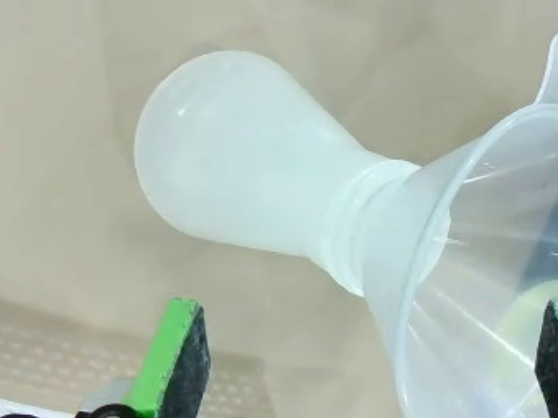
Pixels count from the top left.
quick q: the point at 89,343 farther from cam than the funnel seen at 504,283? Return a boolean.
True
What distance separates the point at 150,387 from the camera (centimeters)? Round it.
From where the picture was taken, the point at 150,387 is about 11 cm away.
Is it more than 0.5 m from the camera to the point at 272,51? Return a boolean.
False
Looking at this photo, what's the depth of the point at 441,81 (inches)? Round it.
The point at 441,81 appears at a camera distance of 15 in.
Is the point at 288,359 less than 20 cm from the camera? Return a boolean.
False
